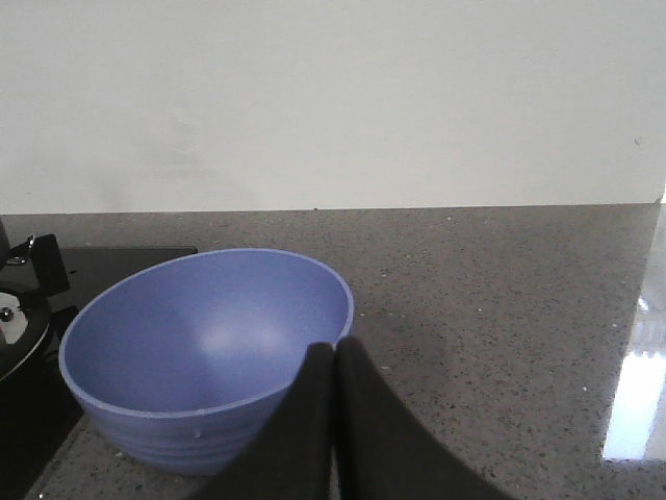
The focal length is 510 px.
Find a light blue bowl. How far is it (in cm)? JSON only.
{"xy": [203, 354], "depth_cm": 32.9}
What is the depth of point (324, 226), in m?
0.53
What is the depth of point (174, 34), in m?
0.52
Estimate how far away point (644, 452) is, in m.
0.26
